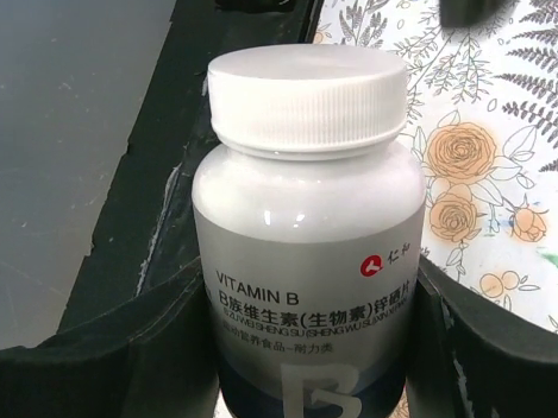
| the spot at pixel (33, 334) depth from viewpoint (cm) | 34.1 |
| the spot at pixel (4, 282)/the spot at pixel (368, 134) closer to camera | spot at pixel (368, 134) |
| the spot at pixel (23, 229)-the spot at pixel (250, 336) closer to camera | spot at pixel (250, 336) |
| the spot at pixel (287, 278) distance to camera (cm) | 8.6 |
